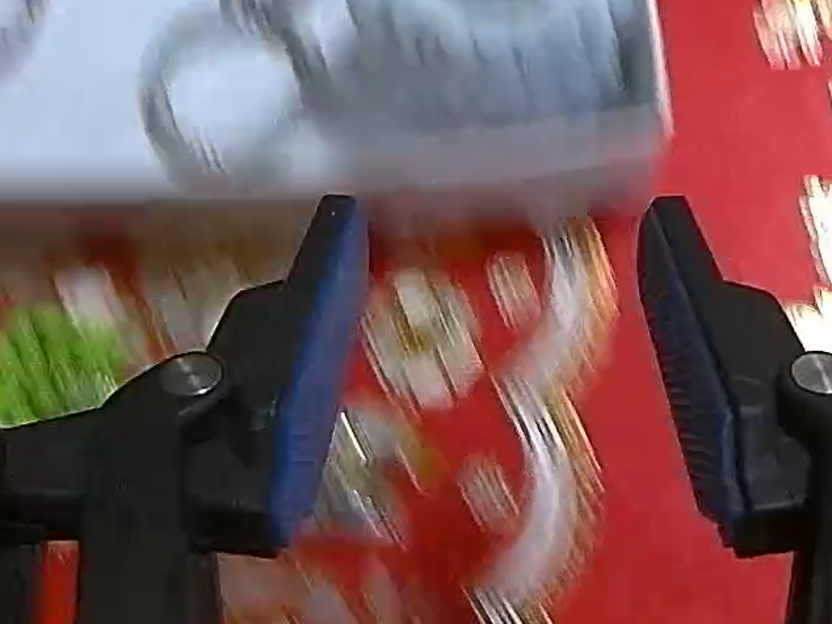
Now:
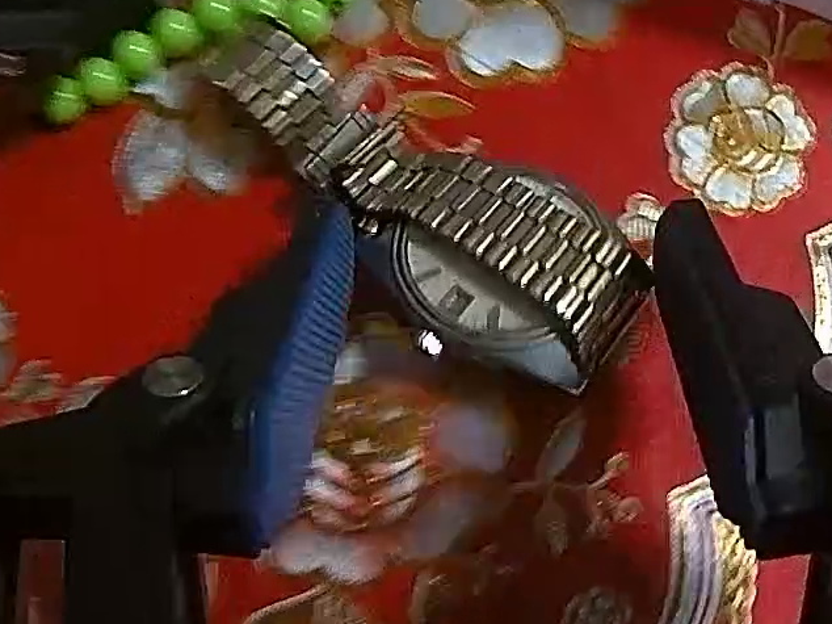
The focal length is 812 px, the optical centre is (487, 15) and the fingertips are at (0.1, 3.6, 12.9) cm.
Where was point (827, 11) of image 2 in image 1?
[457, 209]
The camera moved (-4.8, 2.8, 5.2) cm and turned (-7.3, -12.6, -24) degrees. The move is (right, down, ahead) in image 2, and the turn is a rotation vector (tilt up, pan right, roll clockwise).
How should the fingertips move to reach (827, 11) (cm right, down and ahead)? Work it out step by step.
Same point in image 1: (457, 209)
Lens distortion: too large to triangulate
Estimated depth ≈ 15.9 cm
Right of the camera ≈ 7.1 cm
Down from the camera ≈ -0.1 cm
From the fingertips = (right, down, depth) - fingertips = (7.1, -0.1, 15.9) - (0.1, 3.6, 12.9) = (7.0, -3.7, 3.0) cm
Between the fingers? no
